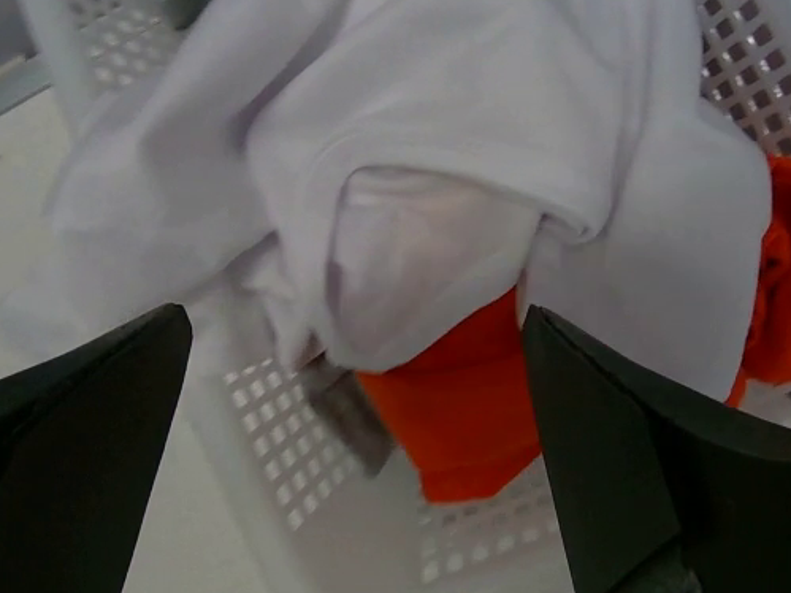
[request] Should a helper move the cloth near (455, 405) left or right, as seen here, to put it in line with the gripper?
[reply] left
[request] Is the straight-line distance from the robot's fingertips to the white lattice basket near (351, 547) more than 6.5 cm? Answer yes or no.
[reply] Yes
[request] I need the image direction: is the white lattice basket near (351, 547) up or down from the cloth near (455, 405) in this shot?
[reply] down
